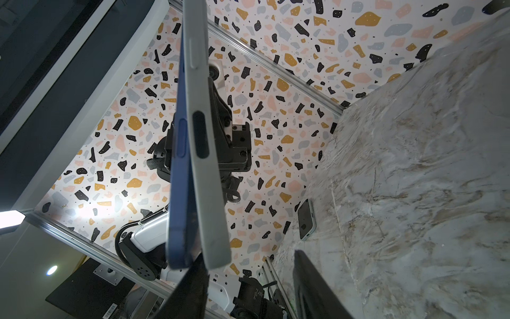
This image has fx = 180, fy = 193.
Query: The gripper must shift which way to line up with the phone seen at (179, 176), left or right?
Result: left
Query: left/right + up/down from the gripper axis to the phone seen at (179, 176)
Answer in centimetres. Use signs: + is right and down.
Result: (-3.1, -4.5)
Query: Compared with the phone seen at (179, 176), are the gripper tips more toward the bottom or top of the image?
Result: bottom
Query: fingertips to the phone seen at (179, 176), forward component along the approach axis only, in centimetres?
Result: 0.6
